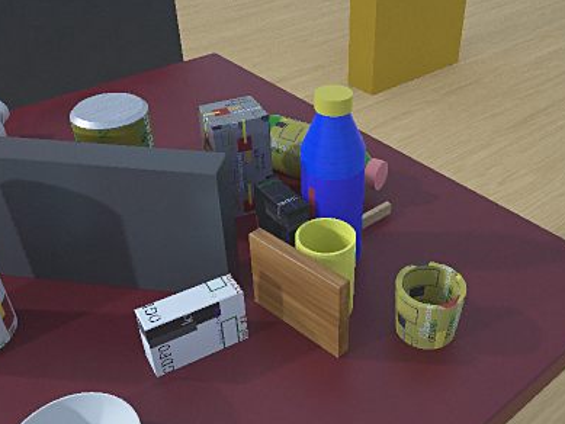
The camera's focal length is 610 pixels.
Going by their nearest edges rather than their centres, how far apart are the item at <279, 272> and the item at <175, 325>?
2.5 cm

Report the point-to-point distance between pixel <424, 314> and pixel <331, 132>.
15.6 cm

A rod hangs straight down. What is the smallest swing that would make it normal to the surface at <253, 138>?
90 deg

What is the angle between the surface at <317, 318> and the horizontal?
90 deg

